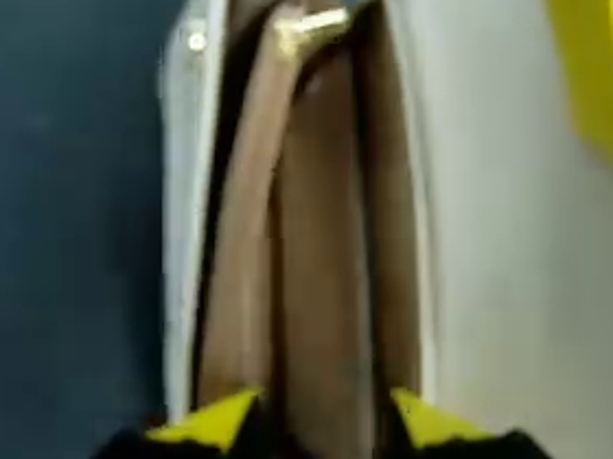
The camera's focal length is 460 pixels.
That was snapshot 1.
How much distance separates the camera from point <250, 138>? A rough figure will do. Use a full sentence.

The estimated depth of point <250, 138> from the camera is 4 inches.

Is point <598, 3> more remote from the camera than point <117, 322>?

no

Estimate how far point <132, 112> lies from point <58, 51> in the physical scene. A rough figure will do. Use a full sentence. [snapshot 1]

Taking depth into account, point <58, 51> and point <132, 112> are 2 inches apart.

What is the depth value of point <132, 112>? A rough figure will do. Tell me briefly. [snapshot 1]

The image puts point <132, 112> at a depth of 8 inches.

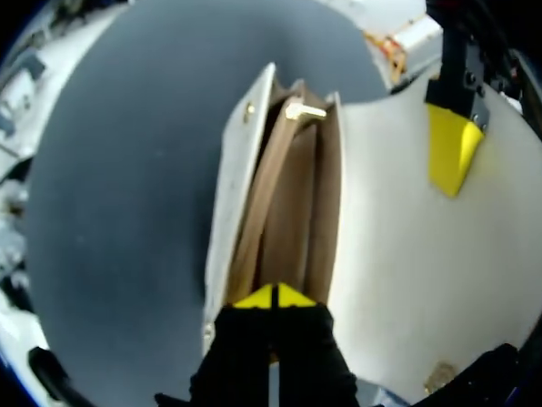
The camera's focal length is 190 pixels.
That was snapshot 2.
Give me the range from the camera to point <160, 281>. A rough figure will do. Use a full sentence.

Seen from the camera, point <160, 281> lies at a depth of 6 inches.

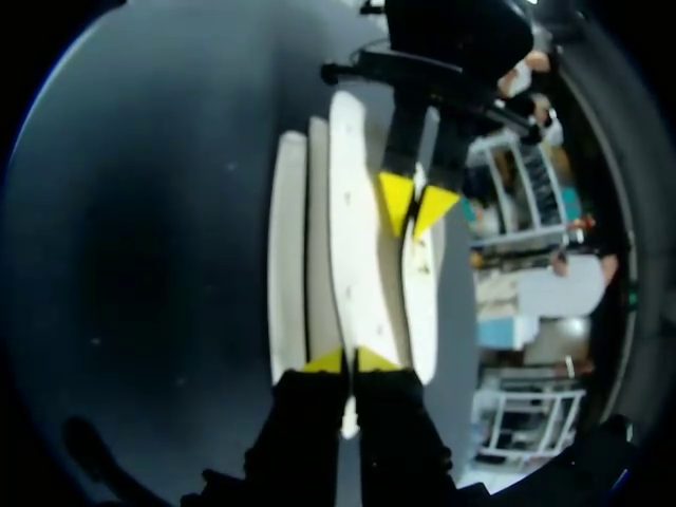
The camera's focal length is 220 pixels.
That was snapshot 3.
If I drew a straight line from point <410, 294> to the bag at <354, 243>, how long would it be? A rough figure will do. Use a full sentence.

The straight-line distance between point <410, 294> and the bag at <354, 243> is 2 inches.

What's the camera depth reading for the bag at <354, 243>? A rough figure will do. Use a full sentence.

The bag at <354, 243> lies at roughly 5 inches from the camera.

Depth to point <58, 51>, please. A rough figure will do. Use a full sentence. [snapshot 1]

Relative to the camera, point <58, 51> sits at a depth of 8 inches.

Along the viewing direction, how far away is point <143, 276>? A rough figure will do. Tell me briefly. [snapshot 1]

The camera's distance to point <143, 276> comes out to 8 inches.

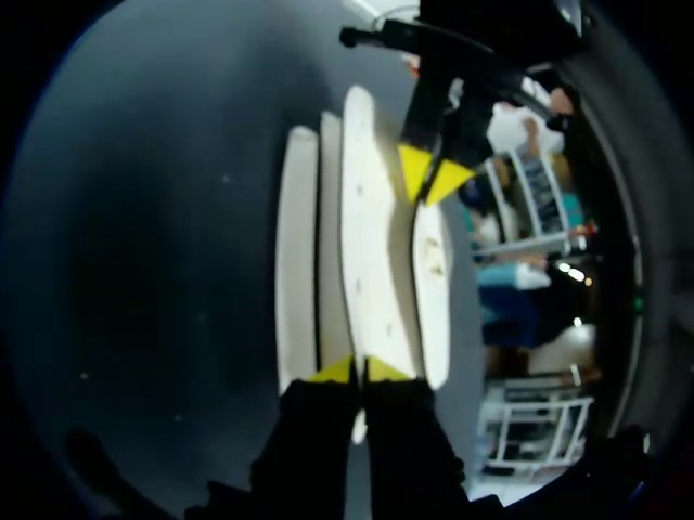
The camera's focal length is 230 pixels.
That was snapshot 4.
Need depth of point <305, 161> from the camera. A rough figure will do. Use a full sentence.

Relative to the camera, point <305, 161> sits at a depth of 6 inches.

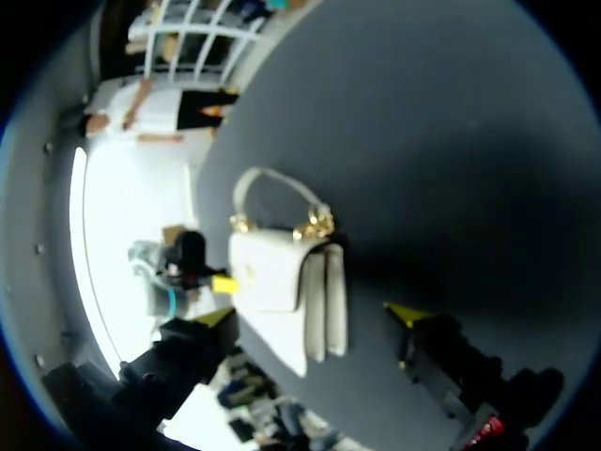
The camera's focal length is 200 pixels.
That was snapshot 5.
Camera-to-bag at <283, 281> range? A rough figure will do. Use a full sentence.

Measured from the camera, the bag at <283, 281> is 7 inches away.

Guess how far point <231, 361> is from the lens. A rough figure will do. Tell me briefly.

The z-distance from the camera to point <231, 361> is 88 inches.

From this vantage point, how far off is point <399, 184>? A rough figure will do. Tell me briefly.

The camera sees point <399, 184> at a depth of 5 inches.

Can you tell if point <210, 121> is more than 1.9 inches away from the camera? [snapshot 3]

yes

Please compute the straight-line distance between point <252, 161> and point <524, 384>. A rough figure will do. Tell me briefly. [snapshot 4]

The 3D distance between point <252, 161> and point <524, 384> comes to 133 inches.

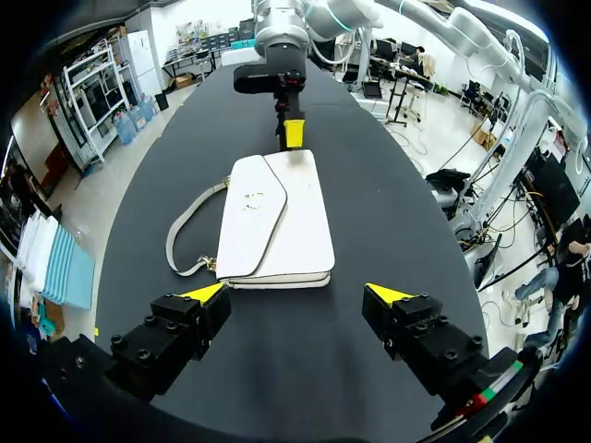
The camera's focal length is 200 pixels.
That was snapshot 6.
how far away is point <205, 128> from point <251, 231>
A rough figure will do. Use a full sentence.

The actual distance between point <251, 231> and point <205, 128> is close to 17 inches.

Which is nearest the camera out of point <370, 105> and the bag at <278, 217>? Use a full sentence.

Comparing point <370, 105> with the bag at <278, 217>, the nearer to the camera is the bag at <278, 217>.

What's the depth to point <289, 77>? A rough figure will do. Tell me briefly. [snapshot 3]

The distance from the camera to point <289, 77> is 6 inches.

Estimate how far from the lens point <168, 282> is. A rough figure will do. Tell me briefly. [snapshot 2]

Point <168, 282> appears at a camera distance of 6 inches.

